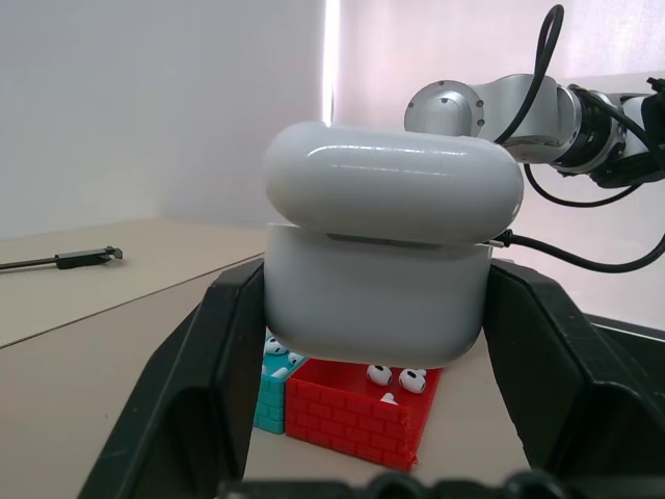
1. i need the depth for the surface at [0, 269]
about 0.477 m
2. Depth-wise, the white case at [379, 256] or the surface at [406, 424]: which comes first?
the white case at [379, 256]
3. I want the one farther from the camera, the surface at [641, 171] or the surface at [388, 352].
the surface at [641, 171]
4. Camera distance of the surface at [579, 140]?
about 0.316 m
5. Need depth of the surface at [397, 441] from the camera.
about 0.203 m
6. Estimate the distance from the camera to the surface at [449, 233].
about 0.080 m
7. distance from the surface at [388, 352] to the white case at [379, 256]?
about 0.022 m
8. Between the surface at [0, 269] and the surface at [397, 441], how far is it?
about 0.510 m
